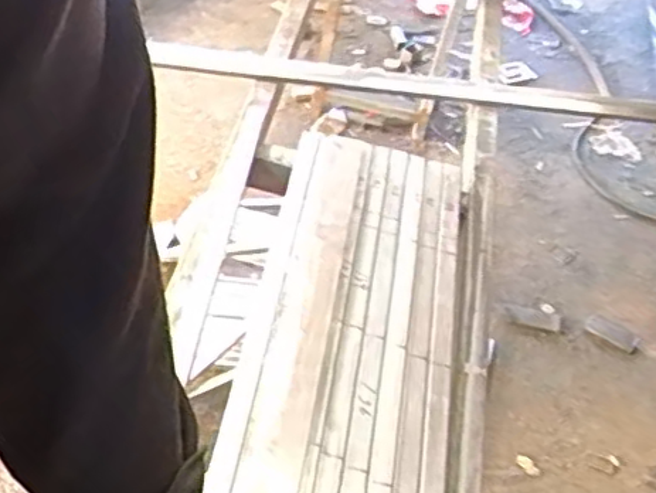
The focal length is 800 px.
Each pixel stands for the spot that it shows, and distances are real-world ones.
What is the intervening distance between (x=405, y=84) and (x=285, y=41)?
0.163 metres

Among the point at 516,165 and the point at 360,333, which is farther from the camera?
the point at 516,165

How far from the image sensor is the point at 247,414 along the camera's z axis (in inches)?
25.28

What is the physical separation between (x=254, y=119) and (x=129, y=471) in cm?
55.2

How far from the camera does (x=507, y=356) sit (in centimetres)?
157.2

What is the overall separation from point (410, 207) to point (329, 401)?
0.252 metres

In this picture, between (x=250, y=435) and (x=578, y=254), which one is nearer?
(x=250, y=435)

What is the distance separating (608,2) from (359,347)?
1699 millimetres

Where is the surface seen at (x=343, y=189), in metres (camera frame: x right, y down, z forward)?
(0.016, -0.059, 0.828)

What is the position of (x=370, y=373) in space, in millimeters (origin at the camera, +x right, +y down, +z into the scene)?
(36, 109, 684)

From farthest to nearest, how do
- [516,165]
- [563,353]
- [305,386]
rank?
1. [516,165]
2. [563,353]
3. [305,386]

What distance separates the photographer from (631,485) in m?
1.457

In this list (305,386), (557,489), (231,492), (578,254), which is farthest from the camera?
(578,254)

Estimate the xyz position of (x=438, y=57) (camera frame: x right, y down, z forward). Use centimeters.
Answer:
(25.8, -44.4, 189.7)

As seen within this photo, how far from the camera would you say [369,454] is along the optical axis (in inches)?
24.91

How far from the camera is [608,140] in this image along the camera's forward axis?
195.6 centimetres

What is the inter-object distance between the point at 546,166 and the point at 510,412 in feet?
2.185

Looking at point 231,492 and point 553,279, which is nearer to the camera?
point 231,492

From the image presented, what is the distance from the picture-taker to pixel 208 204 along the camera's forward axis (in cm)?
82.0

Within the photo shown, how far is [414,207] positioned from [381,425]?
258mm

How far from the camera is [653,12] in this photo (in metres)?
2.102

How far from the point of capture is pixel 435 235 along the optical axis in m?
0.804

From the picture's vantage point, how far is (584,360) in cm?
158.0
